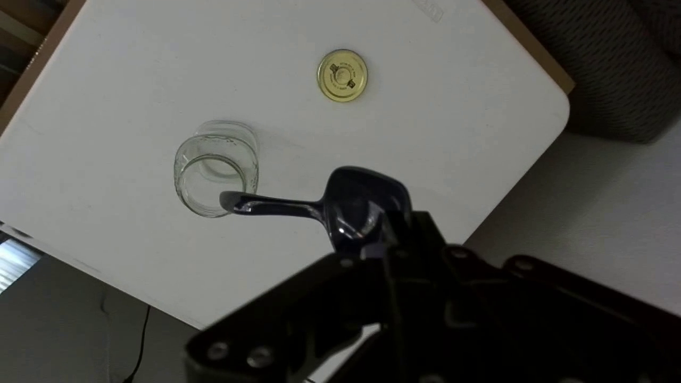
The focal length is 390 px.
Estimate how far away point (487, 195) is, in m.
0.618
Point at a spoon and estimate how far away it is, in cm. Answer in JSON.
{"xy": [363, 193], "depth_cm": 18.4}
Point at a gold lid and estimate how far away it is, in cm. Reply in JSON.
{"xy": [341, 72], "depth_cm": 50.9}
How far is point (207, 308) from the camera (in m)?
0.592
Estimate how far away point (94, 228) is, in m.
0.525
